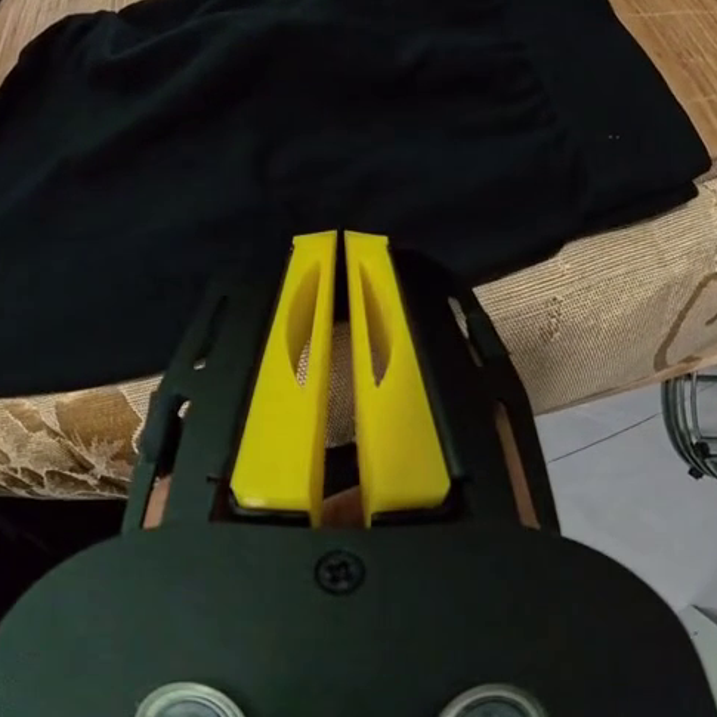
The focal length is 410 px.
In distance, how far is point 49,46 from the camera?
0.213 metres

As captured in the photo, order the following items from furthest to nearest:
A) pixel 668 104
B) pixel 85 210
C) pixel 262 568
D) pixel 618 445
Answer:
pixel 618 445, pixel 85 210, pixel 668 104, pixel 262 568

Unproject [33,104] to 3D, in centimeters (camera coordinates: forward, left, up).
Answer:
(22.9, 27.2, 19.1)

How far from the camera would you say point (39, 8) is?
0.253 m

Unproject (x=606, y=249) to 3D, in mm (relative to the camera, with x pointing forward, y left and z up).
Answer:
(201, -139, 54)

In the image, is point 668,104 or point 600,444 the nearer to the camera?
point 668,104

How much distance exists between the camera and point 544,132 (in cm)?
19.0

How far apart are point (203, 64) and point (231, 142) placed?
0.058 m

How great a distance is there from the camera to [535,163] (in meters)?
0.192

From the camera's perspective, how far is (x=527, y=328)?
0.213 meters

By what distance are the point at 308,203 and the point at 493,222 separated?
0.099 m

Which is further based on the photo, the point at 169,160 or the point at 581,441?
the point at 581,441

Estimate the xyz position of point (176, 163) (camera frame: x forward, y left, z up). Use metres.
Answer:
(0.215, 0.111, 0.114)

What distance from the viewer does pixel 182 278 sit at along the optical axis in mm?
220

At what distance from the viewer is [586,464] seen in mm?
884

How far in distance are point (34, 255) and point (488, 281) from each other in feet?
0.983

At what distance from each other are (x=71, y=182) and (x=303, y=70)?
179mm

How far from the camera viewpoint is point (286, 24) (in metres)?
0.183

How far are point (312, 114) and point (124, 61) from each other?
0.155 metres

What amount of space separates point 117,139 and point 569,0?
1.053 feet

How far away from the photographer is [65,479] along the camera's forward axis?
0.278 metres

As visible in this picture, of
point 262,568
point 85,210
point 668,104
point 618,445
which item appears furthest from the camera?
point 618,445

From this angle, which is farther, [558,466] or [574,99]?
[558,466]
